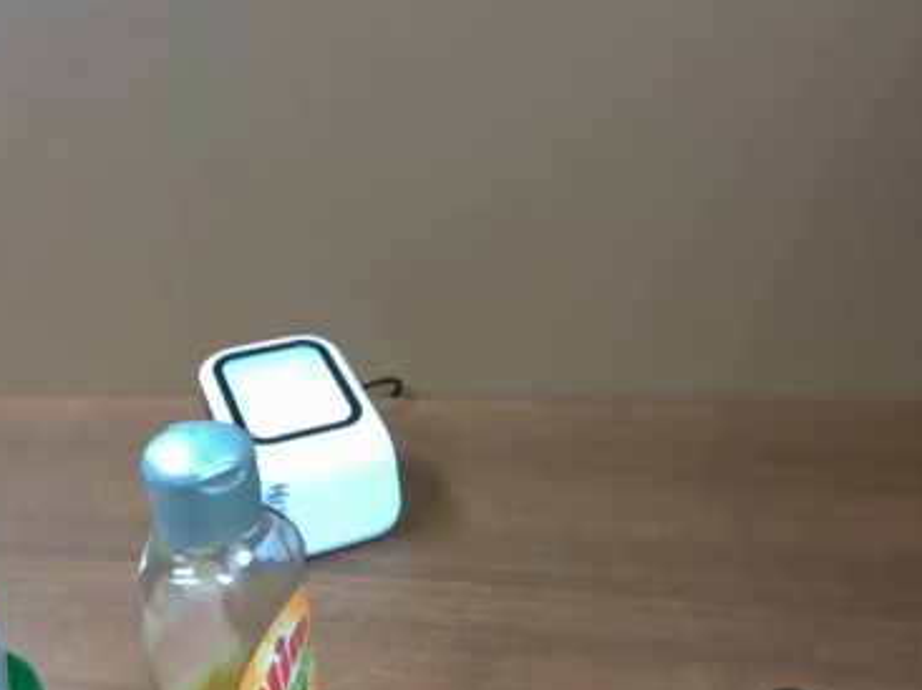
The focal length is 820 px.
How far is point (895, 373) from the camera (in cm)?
56.4
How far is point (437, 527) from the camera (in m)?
0.477
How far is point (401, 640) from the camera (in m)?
0.390
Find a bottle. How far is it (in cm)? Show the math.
Position in the image: (227, 640)
Edge pixels: (148, 665), (313, 642)
Apparent span = sqrt((313 - 148)^2 + (665 - 642)^2) = 167 px
True span ≈ 4.8 cm
Depth = focal length * true span / apparent span = 820 * 4.8 / 167 = 23.6 cm
